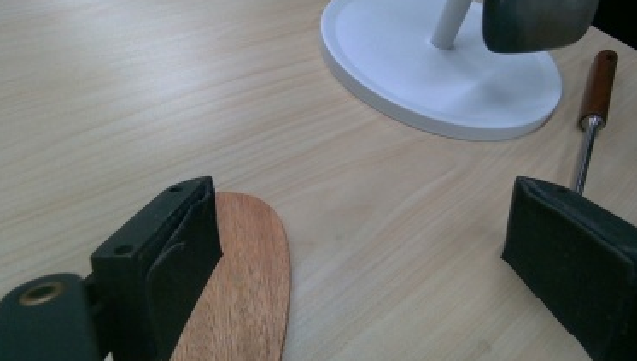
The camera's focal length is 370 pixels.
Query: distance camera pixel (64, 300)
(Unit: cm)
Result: 6.0
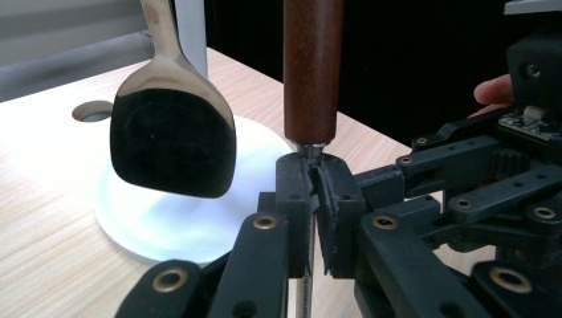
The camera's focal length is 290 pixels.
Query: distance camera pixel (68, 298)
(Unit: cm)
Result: 21.0
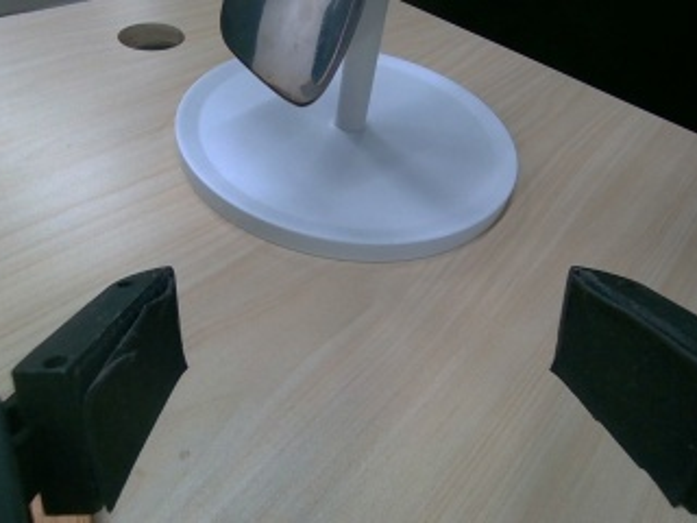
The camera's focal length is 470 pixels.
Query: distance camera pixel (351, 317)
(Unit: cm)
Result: 21.0
